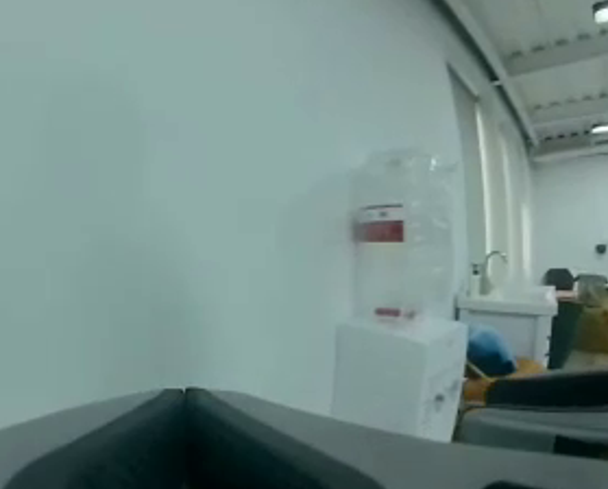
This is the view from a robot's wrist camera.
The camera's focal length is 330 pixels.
pixel (x=142, y=64) depth value	57.8 cm.
pixel (x=426, y=282) distance from viewpoint	100.4 cm.
pixel (x=460, y=215)-pixel (x=147, y=114) closer to camera	Pixel (x=147, y=114).
pixel (x=365, y=247) depth	107.1 cm.
estimated depth of pixel (x=450, y=313)	192.0 cm.
pixel (x=356, y=7) distance from lens	130.4 cm.
